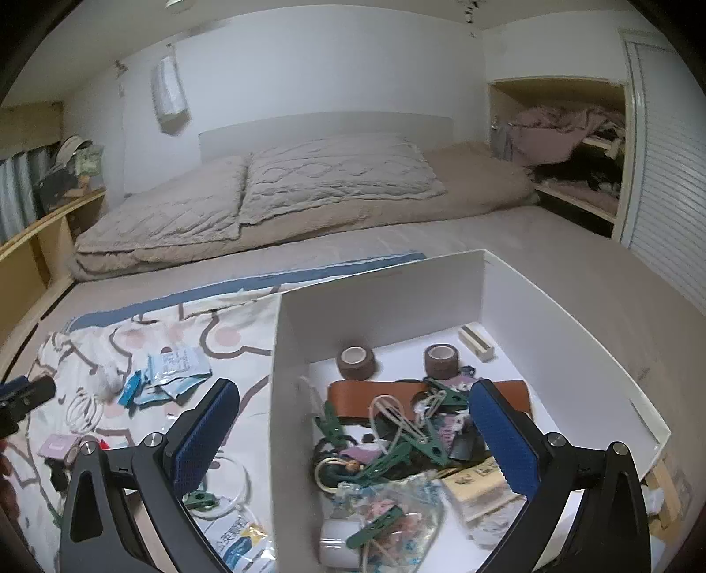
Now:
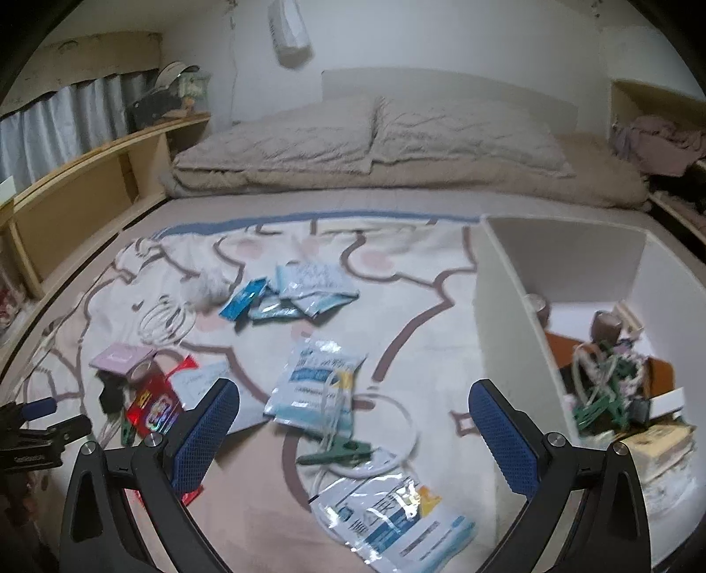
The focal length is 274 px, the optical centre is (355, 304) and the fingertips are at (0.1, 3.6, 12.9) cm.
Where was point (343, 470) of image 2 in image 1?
[199, 513]
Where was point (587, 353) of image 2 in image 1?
[385, 403]
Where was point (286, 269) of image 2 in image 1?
[156, 359]
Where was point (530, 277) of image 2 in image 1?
[354, 329]
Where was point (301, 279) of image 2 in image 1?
[165, 367]
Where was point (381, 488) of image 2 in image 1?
[224, 525]
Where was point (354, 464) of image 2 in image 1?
[208, 508]
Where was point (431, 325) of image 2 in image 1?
[263, 392]
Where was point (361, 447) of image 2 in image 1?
[206, 497]
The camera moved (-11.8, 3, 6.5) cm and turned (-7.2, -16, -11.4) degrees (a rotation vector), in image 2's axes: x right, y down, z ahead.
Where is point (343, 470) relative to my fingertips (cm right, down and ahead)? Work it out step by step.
Match in image 1: (199, 513)
Lens distortion: too large to triangulate
Depth by eye ≈ 16.6 cm
Right of the camera ≈ -0.8 cm
Down from the camera ≈ 11.6 cm
From the fingertips = (right, down, depth) − fingertips = (-0.8, 11.6, 16.6) − (0.1, 3.6, 12.9) = (-0.9, 8.0, 3.7) cm
If I closed now, would that point be between the fingertips? no
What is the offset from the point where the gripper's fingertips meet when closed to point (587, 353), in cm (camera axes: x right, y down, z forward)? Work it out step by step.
Match in image 1: (385, 403)
Lens distortion: too large to triangulate
Depth by eye ≈ 17.5 cm
Right of the camera ≈ 20.6 cm
Down from the camera ≈ 4.4 cm
From the fingertips = (right, down, depth) − fingertips = (20.6, 4.4, 17.5) − (0.1, 3.6, 12.9) = (20.5, 0.8, 4.6) cm
If I closed now, would that point be between the fingertips? no
